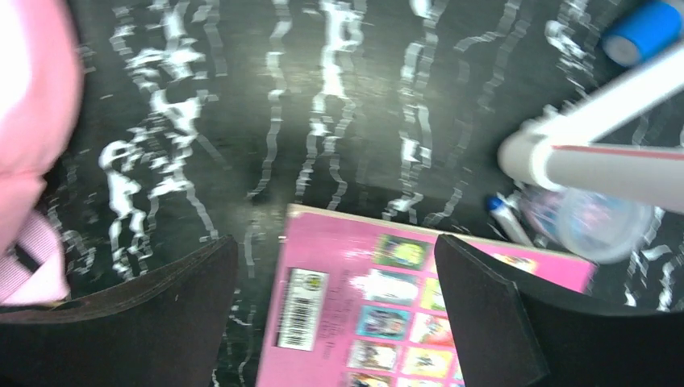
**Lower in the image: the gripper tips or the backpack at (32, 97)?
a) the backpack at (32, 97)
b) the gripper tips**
b

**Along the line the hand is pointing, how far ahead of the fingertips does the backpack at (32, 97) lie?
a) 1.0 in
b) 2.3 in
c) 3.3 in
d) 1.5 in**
c

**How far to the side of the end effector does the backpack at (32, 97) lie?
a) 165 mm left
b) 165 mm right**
a

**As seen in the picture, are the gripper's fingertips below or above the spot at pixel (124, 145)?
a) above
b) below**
b

